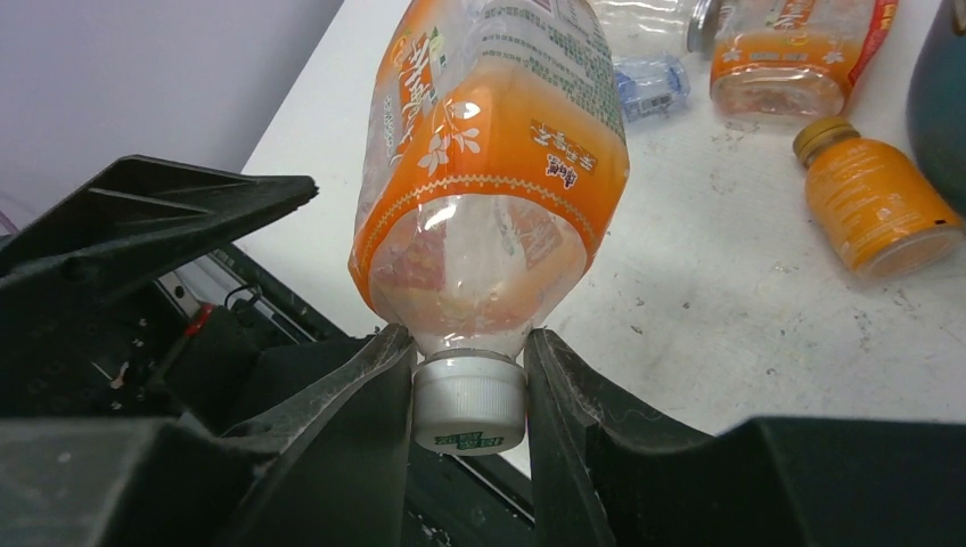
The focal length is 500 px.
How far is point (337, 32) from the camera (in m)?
0.707
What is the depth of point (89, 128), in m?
0.588
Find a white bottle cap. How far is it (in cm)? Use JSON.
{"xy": [471, 382], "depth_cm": 11.9}
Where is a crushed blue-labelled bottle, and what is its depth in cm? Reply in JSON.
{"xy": [652, 76], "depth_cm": 45.0}
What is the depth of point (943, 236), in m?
0.304
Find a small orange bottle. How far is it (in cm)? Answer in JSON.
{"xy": [886, 219], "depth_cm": 31.0}
